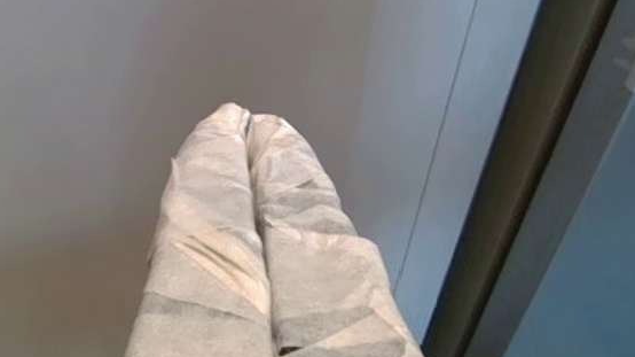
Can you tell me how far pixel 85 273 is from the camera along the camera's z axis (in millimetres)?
598

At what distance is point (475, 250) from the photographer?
0.89 metres

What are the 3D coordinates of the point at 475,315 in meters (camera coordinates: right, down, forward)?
(0.178, 0.162, 0.936)

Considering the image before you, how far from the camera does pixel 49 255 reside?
562mm

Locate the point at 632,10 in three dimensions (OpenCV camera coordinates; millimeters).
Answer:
(236, -130, 631)

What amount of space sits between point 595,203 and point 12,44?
0.54m

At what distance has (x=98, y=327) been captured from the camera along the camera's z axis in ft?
2.14

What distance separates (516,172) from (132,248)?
0.40m

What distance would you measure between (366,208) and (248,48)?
9.93 inches

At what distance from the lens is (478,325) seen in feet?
3.09

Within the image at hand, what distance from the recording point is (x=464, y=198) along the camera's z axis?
0.81m

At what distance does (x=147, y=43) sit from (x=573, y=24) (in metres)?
0.38

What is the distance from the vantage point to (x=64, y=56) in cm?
45.1

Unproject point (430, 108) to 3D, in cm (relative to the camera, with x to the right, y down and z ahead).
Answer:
(9.1, -6.1, 67.5)

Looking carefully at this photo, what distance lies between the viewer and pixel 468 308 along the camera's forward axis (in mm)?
944

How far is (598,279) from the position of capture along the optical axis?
86.8 centimetres
